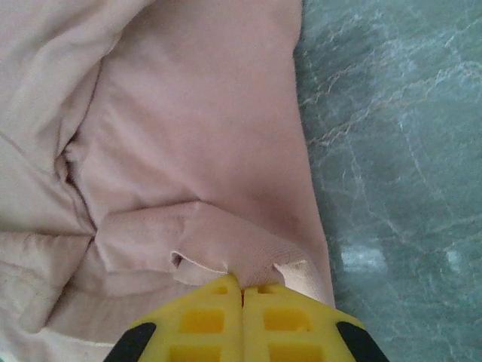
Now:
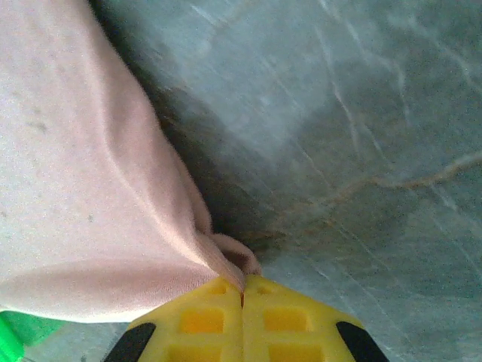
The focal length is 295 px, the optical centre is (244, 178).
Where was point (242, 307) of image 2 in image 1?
on the gripper
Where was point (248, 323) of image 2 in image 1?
on the gripper
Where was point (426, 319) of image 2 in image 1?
out of view
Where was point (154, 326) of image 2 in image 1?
on the gripper
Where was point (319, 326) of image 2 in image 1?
on the gripper
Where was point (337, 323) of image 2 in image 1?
on the gripper
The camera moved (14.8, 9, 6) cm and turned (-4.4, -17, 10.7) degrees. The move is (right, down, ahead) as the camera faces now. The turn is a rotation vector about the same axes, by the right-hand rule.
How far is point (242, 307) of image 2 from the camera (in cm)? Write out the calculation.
Same point in image 1: it moves with the camera, so can't triangulate
Estimated depth ≈ 7.1 cm
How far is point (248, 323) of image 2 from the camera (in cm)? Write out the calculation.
Same point in image 1: it moves with the camera, so can't triangulate
Estimated depth ≈ 6.3 cm
